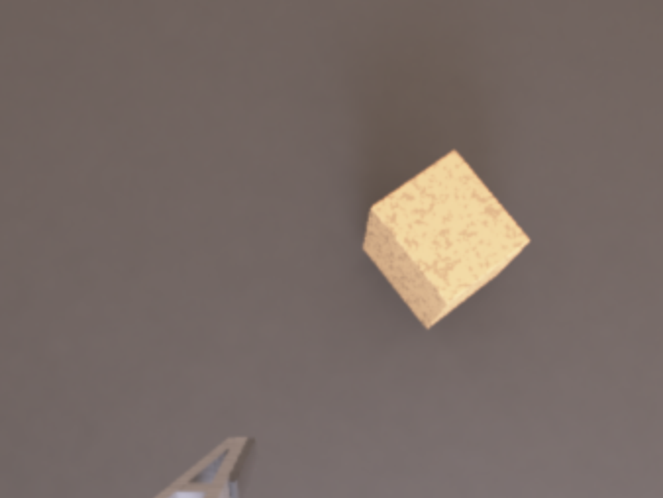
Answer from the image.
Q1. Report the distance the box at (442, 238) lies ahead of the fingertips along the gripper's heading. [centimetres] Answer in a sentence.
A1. Only counting the approach direction, the box at (442, 238) is forward of the fingertip plane by 21 cm.

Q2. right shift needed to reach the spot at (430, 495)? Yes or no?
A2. no

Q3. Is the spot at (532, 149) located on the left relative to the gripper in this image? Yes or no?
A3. no

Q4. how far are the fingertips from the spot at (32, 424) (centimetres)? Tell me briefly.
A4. The spot at (32, 424) sits 32 cm from the gripper's fingertips.

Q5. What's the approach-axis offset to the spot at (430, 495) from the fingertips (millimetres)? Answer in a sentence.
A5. The approach depth from the fingertips to the spot at (430, 495) is about 198 mm.

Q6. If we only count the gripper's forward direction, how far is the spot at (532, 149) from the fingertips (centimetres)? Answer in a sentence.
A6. The remaining forward travel before the fingers are even with the spot at (532, 149) is 33 cm.

